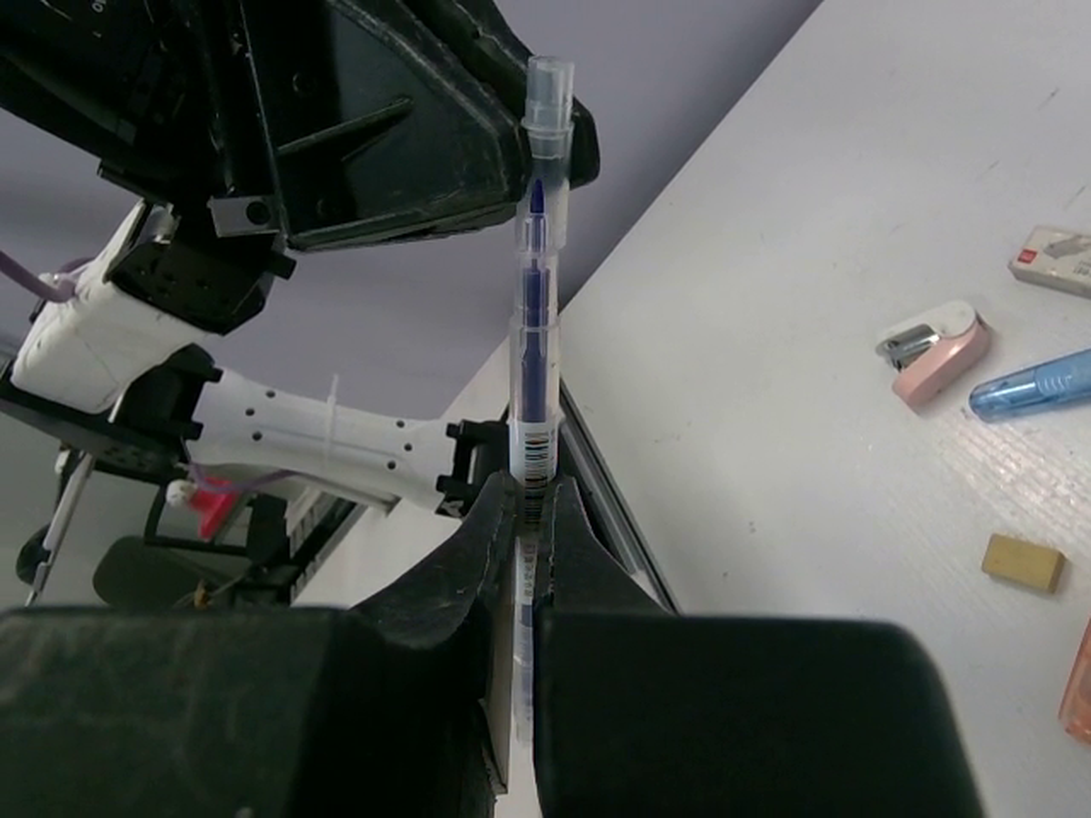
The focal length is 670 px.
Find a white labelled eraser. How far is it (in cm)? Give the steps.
Position in the image: (1054, 256)
Edges: (1048, 287), (1060, 229)
Apparent span = sqrt((1060 - 1048)^2 + (287 - 229)^2) = 59 px
True span: about 3.6 cm
Depth = focal length * true span / apparent span = 670 * 3.6 / 59 = 40.9 cm
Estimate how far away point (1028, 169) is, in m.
0.442
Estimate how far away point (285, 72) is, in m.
0.161
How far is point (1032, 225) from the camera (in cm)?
42.6
